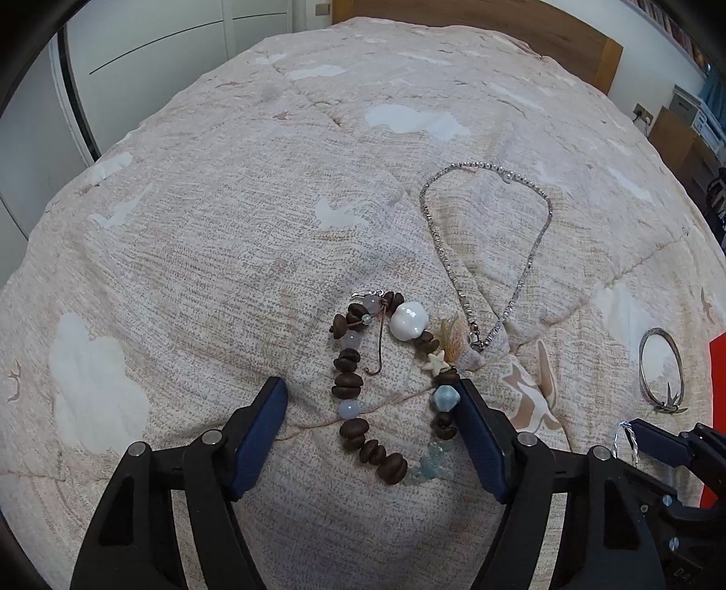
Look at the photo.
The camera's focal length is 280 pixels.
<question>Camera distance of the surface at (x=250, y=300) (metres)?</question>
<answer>I'd estimate 0.111 metres.</answer>
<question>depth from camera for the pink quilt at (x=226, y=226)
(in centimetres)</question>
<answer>13.1 centimetres, roughly.</answer>
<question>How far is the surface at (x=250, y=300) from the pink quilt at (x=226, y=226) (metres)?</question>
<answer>They're about 0.052 metres apart.</answer>
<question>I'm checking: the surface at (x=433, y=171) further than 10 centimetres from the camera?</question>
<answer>yes</answer>
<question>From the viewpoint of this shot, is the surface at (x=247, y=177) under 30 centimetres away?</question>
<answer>yes</answer>
